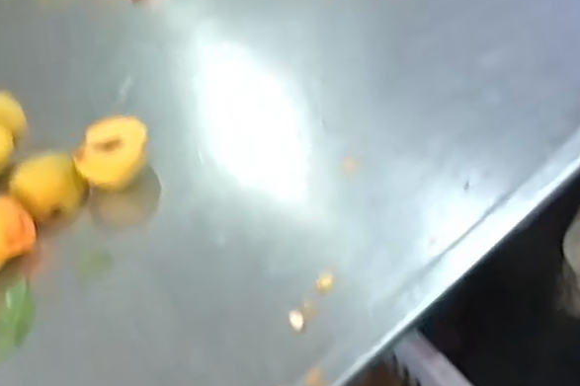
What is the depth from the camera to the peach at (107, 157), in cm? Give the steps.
Edge pixels: (111, 116), (111, 190)
True size across the view ≈ 6.3 cm
Size in the image = 190 − 116 = 74 px
Focal length ≈ 700 px
Distance = focal length × true size / size in the image = 700 × 6.3 / 74 = 59.6 cm
